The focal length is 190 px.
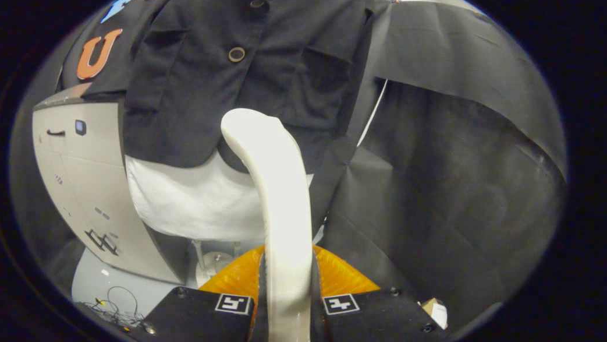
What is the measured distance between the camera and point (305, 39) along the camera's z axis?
0.763 feet

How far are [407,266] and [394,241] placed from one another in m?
0.170

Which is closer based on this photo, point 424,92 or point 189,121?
point 189,121

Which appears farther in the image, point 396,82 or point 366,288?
point 396,82

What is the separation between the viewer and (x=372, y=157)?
92.1 cm

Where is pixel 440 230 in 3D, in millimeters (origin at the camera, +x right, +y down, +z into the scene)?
(539, 262, 546)

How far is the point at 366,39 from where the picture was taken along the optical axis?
29.2 centimetres

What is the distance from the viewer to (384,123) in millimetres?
846

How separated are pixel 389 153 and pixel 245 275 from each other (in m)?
0.885

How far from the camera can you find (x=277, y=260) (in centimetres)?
10.0

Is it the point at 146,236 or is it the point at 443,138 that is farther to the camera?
the point at 443,138

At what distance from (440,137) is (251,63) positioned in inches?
26.63

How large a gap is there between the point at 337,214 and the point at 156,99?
1089 mm

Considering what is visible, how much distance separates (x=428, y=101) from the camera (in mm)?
577

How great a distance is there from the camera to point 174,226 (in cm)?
29.7

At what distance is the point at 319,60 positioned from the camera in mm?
253

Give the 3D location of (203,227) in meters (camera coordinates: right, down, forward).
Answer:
(-0.197, 0.130, 0.321)
